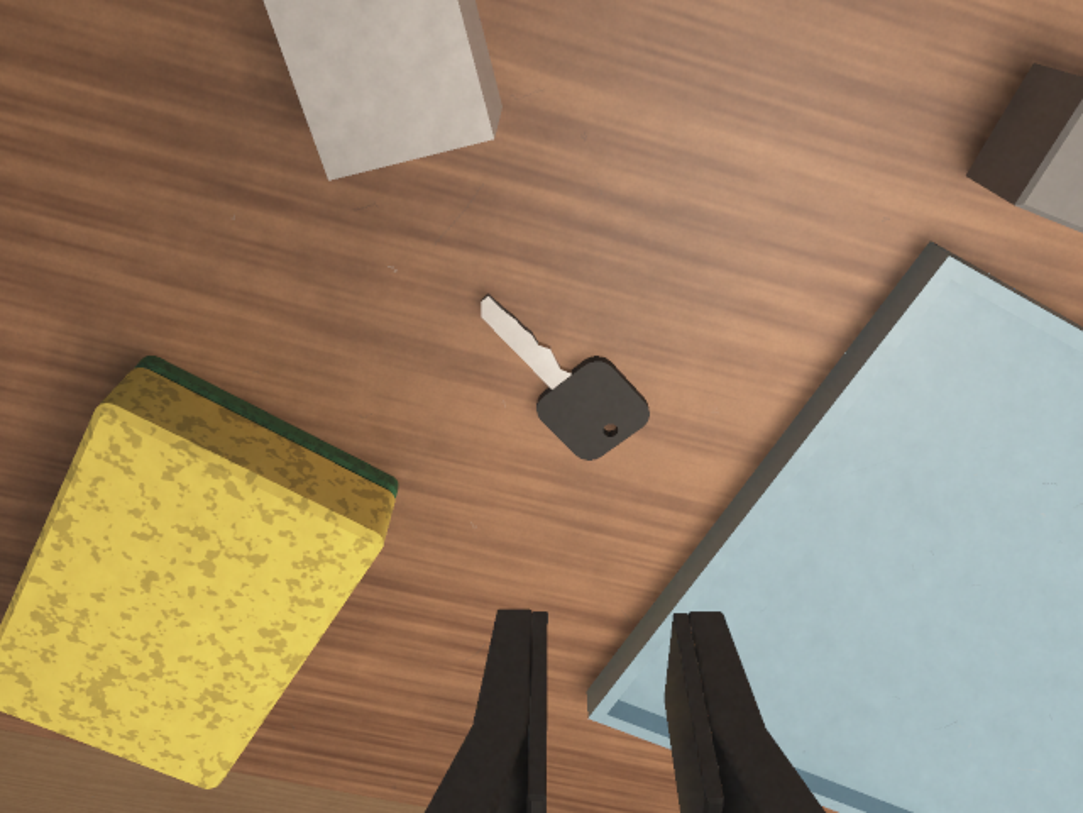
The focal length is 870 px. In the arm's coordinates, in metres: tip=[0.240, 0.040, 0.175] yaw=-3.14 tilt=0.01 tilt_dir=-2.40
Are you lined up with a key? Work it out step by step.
Key: at (574, 390)
Where the gripper would land: (584, 374)
Error right in the picture ≈ -0.003 m
Error up in the picture ≈ -0.004 m
Picture right, in the arm's axes = (cos(yaw), sin(yaw)) = (cos(-3.14), sin(-3.14)) = (-1.000, -0.002)
Picture up, in the arm's axes = (-sin(yaw), cos(yaw)) = (0.002, -1.000)
Move = error right × picture right + error up × picture up = -0.003 × (-1.000, -0.002) + (-0.004) × (0.002, -1.000) = (0.003, 0.004) m
Target = tip + move = (0.240, 0.040) + (0.003, 0.004) = (0.243, 0.044) m
Distance to move = √(0.003² + 0.004²) = 0.005 m
Lined up (within 0.02 m)? 0.005 < 0.02, so yes
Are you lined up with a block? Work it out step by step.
Block: at (1038, 148)
Where the gripper would land: (584, 374)
Error right in the picture ≈ 0.089 m
Error up in the picture ≈ 0.062 m
Picture right, in the arm's axes = (cos(yaw), sin(yaw)) = (cos(-3.14), sin(-3.14)) = (-1.000, -0.002)
Picture up, in the arm's axes = (-sin(yaw), cos(yaw)) = (0.002, -1.000)
Move = error right × picture right + error up × picture up = 0.089 × (-1.000, -0.002) + 0.062 × (0.002, -1.000) = (-0.089, -0.062) m
Target = tip + move = (0.240, 0.040) + (-0.089, -0.062) = (0.151, -0.022) m
Distance to move = √((-0.089)² + (-0.062)²) = 0.108 m
Lined up (within 0.02 m)? 0.108 ≥ 0.02, so no
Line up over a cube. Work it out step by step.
Cube: at (388, 78)
Where the gripper would land: (584, 374)
Error right in the picture ≈ -0.040 m
Error up in the picture ≈ 0.076 m
Picture right, in the arm's axes = (cos(yaw), sin(yaw)) = (cos(-3.14), sin(-3.14)) = (-1.000, -0.002)
Picture up, in the arm's axes = (-sin(yaw), cos(yaw)) = (0.002, -1.000)
Move = error right × picture right + error up × picture up = -0.040 × (-1.000, -0.002) + 0.076 × (0.002, -1.000) = (0.040, -0.076) m
Target = tip + move = (0.240, 0.040) + (0.040, -0.076) = (0.280, -0.036) m
Distance to move = √(0.040² + (-0.076)²) = 0.086 m
Lined up to begin with (within 0.02 m)? 0.086 ≥ 0.02, so no
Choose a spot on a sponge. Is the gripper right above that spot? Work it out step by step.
Sponge: at (185, 573)
Where the gripper would land: (584, 374)
Error right in the picture ≈ -0.102 m
Error up in the picture ≈ -0.045 m
Picture right, in the arm's axes = (cos(yaw), sin(yaw)) = (cos(-3.14), sin(-3.14)) = (-1.000, -0.002)
Picture up, in the arm's axes = (-sin(yaw), cos(yaw)) = (0.002, -1.000)
Move = error right × picture right + error up × picture up = -0.102 × (-1.000, -0.002) + (-0.045) × (0.002, -1.000) = (0.102, 0.045) m
Target = tip + move = (0.240, 0.040) + (0.102, 0.045) = (0.342, 0.085) m
Distance to move = √(0.102² + 0.045²) = 0.111 m
Lined up (within 0.02 m)? 0.111 ≥ 0.02, so no
